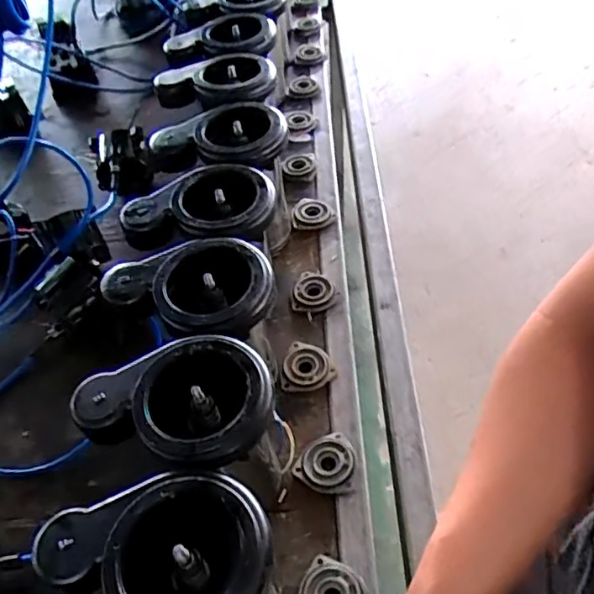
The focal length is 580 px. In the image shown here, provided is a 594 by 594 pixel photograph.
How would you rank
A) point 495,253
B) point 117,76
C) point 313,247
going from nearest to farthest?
point 313,247 → point 117,76 → point 495,253

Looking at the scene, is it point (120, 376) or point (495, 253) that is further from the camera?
point (495, 253)

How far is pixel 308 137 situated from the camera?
1.035 m

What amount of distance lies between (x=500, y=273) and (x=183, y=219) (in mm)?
1435

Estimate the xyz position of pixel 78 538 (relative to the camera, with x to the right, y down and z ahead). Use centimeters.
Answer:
(-15.8, 17.4, 41.4)

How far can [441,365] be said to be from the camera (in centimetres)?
160.4

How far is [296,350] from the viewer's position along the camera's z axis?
0.709m

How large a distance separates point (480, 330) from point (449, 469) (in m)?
0.446

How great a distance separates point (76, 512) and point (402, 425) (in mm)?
353

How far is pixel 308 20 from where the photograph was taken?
1.356 m

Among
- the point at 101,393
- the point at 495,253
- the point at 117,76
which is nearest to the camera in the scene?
the point at 101,393

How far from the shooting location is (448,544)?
399 millimetres

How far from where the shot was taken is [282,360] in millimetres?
702

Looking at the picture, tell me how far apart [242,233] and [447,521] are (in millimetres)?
350

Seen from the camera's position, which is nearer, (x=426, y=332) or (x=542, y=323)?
(x=542, y=323)

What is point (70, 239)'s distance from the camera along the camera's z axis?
75.0 cm

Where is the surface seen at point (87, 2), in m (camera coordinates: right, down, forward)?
(-0.410, -0.576, 1.151)

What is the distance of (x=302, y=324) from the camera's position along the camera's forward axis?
75.5 cm

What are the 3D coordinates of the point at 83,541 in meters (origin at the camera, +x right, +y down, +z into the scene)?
(-0.154, 0.176, 0.413)

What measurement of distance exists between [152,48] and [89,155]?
1.400ft

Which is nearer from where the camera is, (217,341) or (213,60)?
(217,341)

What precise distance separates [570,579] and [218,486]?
11.02 inches

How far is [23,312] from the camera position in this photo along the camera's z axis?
73.8 cm
